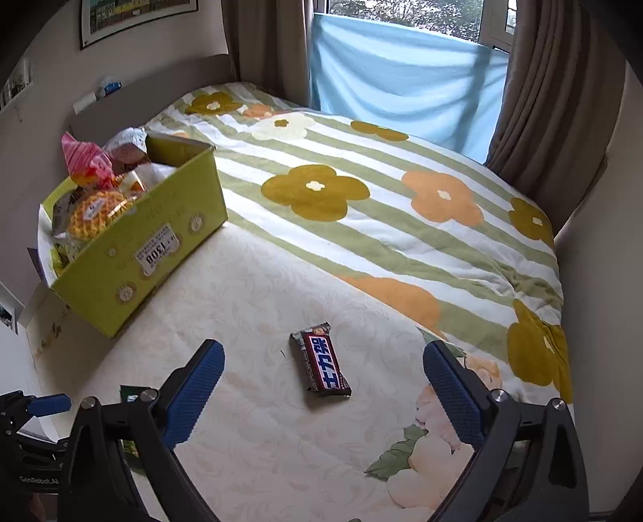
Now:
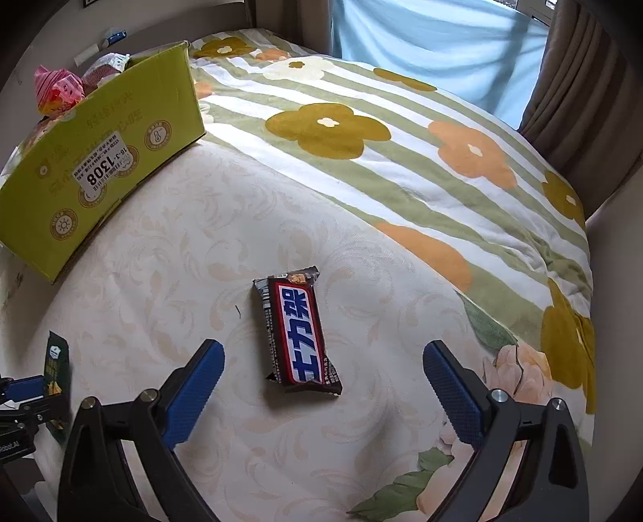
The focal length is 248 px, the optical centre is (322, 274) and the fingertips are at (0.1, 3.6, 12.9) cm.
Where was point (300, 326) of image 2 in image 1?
[324, 358]
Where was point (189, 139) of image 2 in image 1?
[217, 223]
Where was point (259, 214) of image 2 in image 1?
[285, 289]
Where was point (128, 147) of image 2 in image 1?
[176, 234]
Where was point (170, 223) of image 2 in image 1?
[219, 295]
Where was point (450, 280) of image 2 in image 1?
[416, 320]
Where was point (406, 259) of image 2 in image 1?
[383, 311]
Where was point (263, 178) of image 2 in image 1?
[282, 260]
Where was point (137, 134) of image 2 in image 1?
[182, 224]
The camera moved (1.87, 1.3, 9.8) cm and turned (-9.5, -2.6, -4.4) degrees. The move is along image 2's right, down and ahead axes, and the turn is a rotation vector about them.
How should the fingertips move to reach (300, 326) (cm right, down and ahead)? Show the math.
Match in image 1: (324, 358)
Lens distortion: small
Corrected for the turn = (324, 358) rotated by (9.5, 2.6, 4.4) degrees = (330, 315)
Parallax in x = 330 − 300 = 30 px
Pixels from centre = 330 − 322 = 8 px
Depth = (focal length × move right − pixels from centre × move ahead) / parallax = (248 × 1.87 − 8 × 9.8) / 30 = (463.76 − 78.4) / 30 = 385.36 / 30 = 12.8 cm
Right of the camera = (x − centre x) × depth / focal length = (300 − 322) × 12.8 / 248 = -1.1 cm
Down from the camera = (y − centre y) × depth / focal length = (326 − 274) × 12.8 / 248 = 2.7 cm
Offset = (right, down, depth) − fingertips = (-1.1, 2.7, 12.8) − (0.1, 3.6, 12.9) = (-1.2, -0.9, -0.1) cm
Between the fingers? yes
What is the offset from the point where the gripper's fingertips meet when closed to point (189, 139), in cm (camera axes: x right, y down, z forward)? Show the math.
Match in image 1: (217, 223)
Lens distortion: too large to triangulate
Estimated depth ≈ 20.8 cm
Right of the camera ≈ -14.3 cm
Down from the camera ≈ -14.6 cm
Offset = (right, down, depth) − fingertips = (-14.3, -14.6, 20.8) − (0.1, 3.6, 12.9) = (-14.4, -18.2, 7.9) cm
Between the fingers? no
